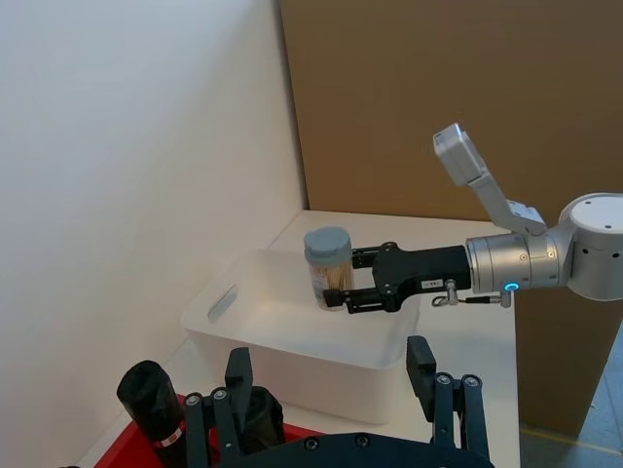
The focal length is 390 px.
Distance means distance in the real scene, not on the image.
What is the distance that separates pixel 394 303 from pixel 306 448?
0.878 ft

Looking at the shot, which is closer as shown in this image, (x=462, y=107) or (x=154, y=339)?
(x=154, y=339)

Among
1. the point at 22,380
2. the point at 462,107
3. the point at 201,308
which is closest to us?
the point at 22,380

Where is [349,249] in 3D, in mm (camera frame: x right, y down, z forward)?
(39, 22, 409)

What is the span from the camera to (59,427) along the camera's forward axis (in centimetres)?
44.3

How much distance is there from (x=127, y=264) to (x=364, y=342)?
0.359 m

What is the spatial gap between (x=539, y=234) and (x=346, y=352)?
0.322m

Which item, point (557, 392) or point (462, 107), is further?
point (557, 392)

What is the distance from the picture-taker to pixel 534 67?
0.701m

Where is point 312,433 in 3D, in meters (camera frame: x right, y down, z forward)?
(0.000, 0.210, 0.391)

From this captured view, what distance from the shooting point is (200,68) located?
2.050 feet

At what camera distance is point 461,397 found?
15.5cm

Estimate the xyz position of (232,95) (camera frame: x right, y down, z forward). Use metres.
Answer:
(-0.150, -0.247, 0.711)

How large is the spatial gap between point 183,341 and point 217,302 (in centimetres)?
11.5

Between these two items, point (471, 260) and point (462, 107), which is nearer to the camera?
point (471, 260)

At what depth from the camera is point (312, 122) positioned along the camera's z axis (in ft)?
2.995

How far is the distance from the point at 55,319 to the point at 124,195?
0.558 feet

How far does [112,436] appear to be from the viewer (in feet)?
1.642

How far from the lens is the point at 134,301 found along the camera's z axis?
1.756 ft

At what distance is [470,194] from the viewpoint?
33.55 inches

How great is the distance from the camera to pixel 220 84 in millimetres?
676

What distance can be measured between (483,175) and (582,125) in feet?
1.815

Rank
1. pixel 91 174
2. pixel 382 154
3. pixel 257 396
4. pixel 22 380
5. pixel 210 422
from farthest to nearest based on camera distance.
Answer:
pixel 382 154
pixel 91 174
pixel 22 380
pixel 257 396
pixel 210 422
